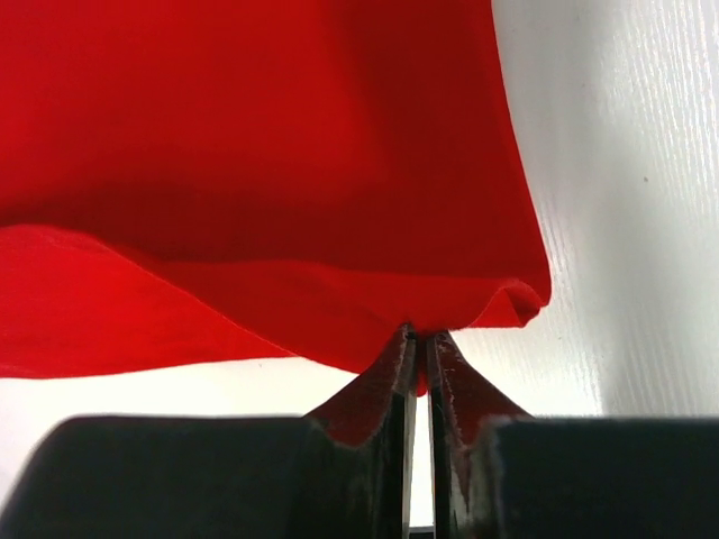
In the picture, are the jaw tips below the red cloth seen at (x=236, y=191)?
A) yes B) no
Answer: A
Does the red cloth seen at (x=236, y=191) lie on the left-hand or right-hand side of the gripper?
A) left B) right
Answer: A
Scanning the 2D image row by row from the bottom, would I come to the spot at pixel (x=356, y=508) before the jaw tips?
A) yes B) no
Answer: A
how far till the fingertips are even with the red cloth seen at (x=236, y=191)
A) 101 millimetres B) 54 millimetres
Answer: A
